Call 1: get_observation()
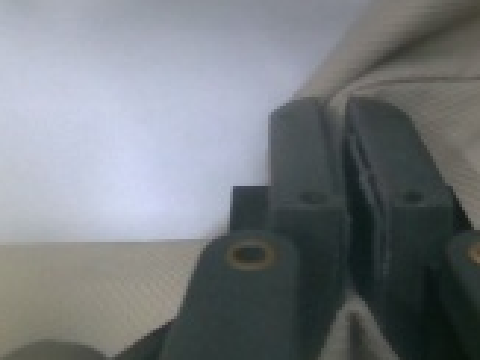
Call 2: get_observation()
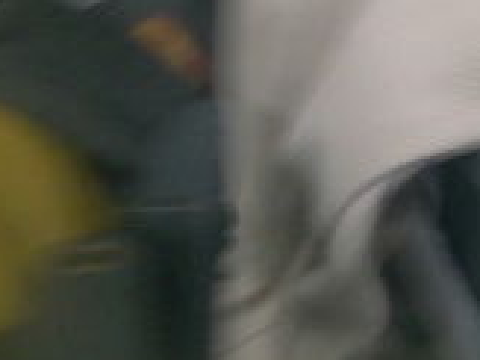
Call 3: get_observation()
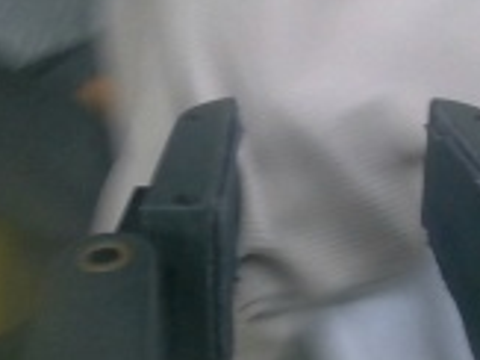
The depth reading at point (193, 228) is 74 mm.
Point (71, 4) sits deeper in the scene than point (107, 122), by 914 mm.
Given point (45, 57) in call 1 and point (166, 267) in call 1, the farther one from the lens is point (45, 57) in call 1.
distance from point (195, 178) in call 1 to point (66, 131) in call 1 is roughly 34 mm
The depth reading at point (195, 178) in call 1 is 133 mm.
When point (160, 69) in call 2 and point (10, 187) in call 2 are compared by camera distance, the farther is point (160, 69) in call 2.
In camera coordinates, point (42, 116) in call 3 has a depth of 243 mm.
